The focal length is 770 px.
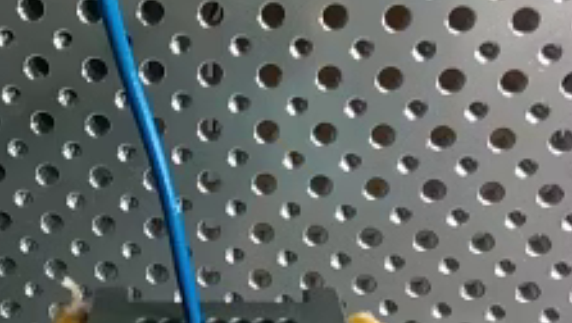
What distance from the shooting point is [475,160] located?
0.913 feet

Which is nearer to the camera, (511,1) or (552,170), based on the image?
(511,1)

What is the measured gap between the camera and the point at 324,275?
295 millimetres

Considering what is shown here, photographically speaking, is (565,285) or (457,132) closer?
(457,132)

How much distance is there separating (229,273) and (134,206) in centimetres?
4.5

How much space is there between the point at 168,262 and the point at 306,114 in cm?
7.9

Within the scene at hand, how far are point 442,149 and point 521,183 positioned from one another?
0.102 ft

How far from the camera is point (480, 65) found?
0.265m

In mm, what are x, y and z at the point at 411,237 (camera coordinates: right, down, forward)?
(46, 28, 289)

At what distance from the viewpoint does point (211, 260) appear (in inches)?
11.47

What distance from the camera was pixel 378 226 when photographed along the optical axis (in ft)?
0.942

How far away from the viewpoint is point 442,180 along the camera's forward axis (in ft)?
0.920

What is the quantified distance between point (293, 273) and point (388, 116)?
70 mm

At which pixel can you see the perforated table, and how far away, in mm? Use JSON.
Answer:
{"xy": [493, 149], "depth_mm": 277}

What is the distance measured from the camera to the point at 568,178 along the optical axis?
281mm

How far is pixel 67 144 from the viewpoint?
0.273 m

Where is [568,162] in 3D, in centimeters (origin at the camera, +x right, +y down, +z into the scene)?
(9.7, 0.1, 27.9)

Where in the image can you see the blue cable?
(152, 139)
